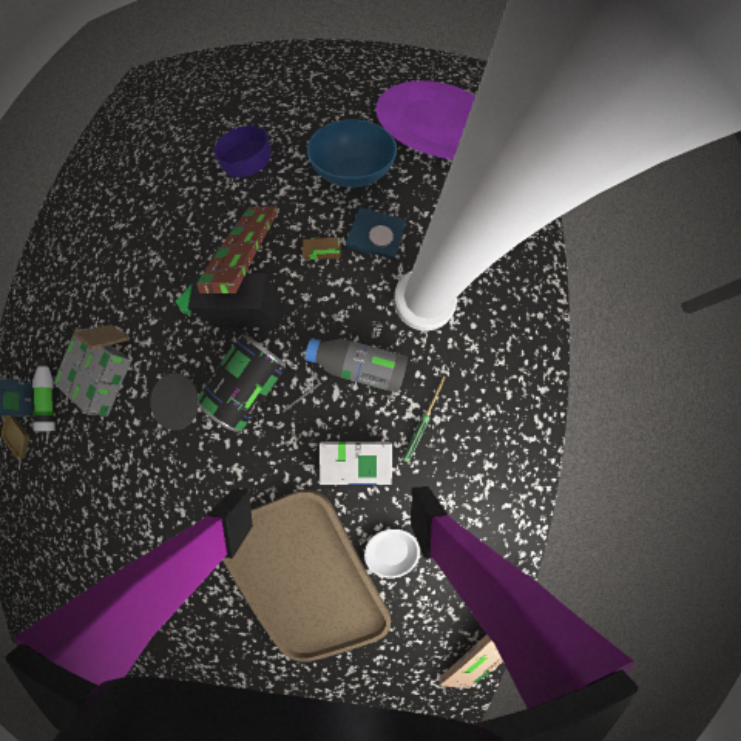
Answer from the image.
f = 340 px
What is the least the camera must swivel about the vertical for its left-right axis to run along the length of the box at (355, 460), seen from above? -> 0 degrees
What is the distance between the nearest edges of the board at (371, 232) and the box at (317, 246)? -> 8 mm
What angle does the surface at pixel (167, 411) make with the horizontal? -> 0 degrees
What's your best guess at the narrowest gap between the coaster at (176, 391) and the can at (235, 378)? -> 28 mm
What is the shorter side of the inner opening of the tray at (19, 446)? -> 53 mm
